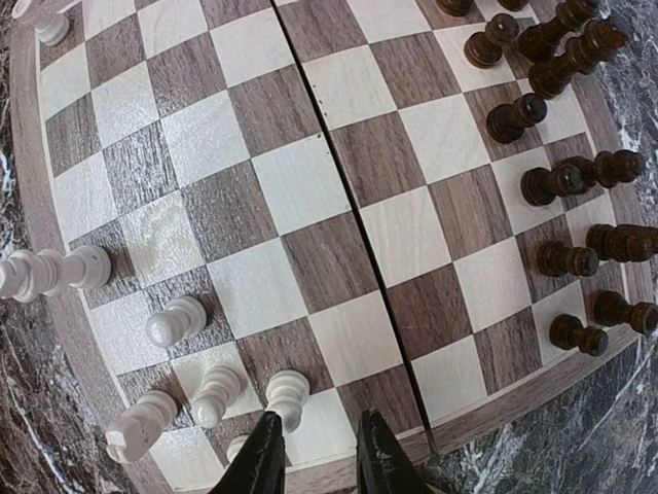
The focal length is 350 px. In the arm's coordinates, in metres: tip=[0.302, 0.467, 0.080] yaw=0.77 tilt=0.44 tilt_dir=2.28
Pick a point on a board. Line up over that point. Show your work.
Board: at (304, 175)
Spot straight below the gripper: (318, 382)
Gap right in the image: about -0.004 m
Gap up in the image: about 0.078 m
Image right, in the arm's axes = (cos(yaw), sin(yaw)) = (cos(0.77), sin(0.77)) = (0.718, 0.696)
Image up, in the arm's axes = (-sin(yaw), cos(yaw)) = (-0.696, 0.718)
Move = gap right * image right + gap up * image up = -0.004 * (0.718, 0.696) + 0.078 * (-0.696, 0.718) = (-0.057, 0.053) m
New position = tip + move = (0.302, 0.467) + (-0.057, 0.053) = (0.245, 0.520) m
Distance to move = sqrt((-0.057)^2 + 0.053^2) = 0.078 m
Lined up before moving (within 0.02 m)? 0.078 >= 0.02, so no
